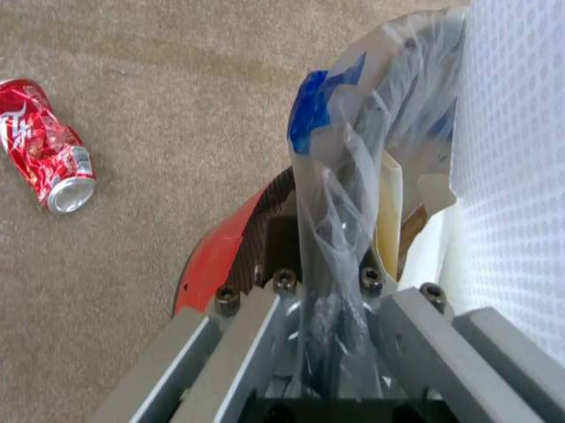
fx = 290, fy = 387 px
Distance between point (79, 264) and point (170, 245) please
(in inches) Round it.
Answer:
4 inches.
From the camera, how far is point (155, 305)? (in inches) Round it.
Answer:
15 inches.
Is point (79, 264) nearer than 8 inches to the camera or not? Reply YES or NO.
Answer:
NO.
Can you tell how far point (72, 110) is from the camera? (in inches) Round it.
Answer:
16 inches.
Identify whichever of point (170, 245) and point (179, 80) lies farther from the camera.
Answer:
Point (179, 80).
the depth at point (49, 88)? (in inches) Round it.
Answer:
16 inches.
How far would I have to move to get from point (155, 305) to point (72, 110) in a straight line? (in inches) Round it.
Answer:
10 inches.
Tell me the distance from the camera to point (126, 274). (in inches) Round it.
Answer:
15 inches.
